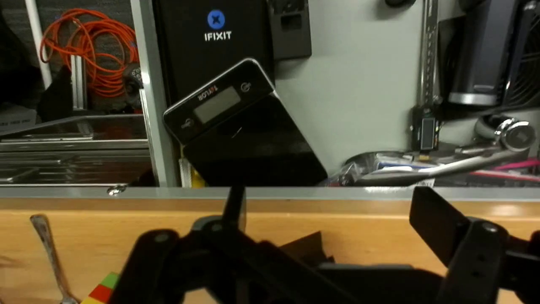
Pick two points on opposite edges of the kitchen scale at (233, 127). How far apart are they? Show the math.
Physical span ≈ 14.3 cm
Edges: (199, 173), (289, 116)
Span in the image = √((289 - 199)² + (173 - 116)²) = 107 px
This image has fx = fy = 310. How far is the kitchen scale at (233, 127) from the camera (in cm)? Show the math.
Depth = focal length · physical span / span in the image = 310 · 14.3 / 107 = 41.4 cm
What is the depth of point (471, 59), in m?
0.346
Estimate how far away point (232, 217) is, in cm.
12.5
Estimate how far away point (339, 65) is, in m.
0.406
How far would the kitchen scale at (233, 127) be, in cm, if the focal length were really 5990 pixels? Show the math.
Depth = focal length · physical span / span in the image = 5990 · 14.3 / 107 = 800.5 cm
